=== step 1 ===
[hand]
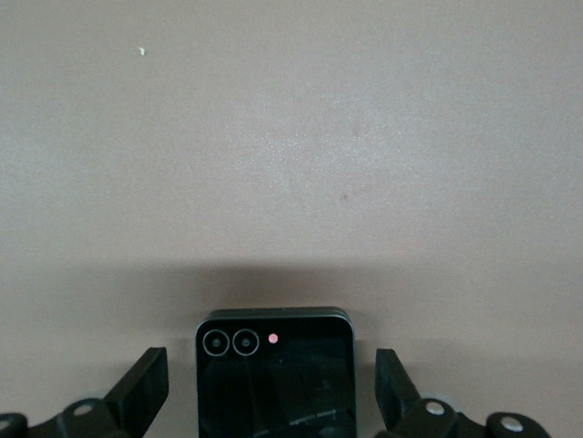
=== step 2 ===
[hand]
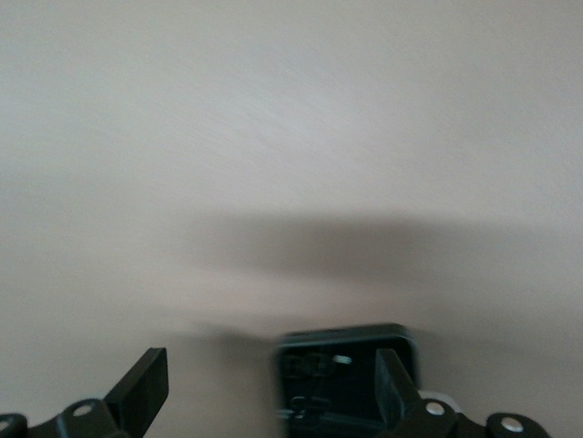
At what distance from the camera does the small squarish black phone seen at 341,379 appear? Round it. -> It's roughly 7 inches from the lens.
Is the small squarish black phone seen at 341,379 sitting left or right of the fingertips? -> Going by the photo, right.
